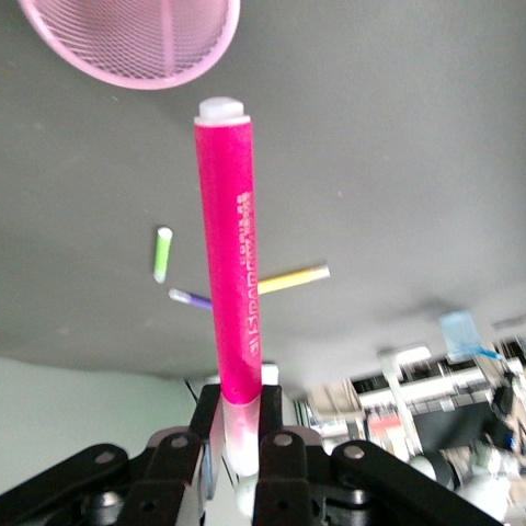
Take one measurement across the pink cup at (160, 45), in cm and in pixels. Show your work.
Real size ≈ 8.1 cm
Edge pixels: (48, 45), (229, 45)
Size in pixels = 229 − 48 = 181 px
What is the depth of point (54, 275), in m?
0.582
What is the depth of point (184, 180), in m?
0.439
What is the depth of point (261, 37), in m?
0.306
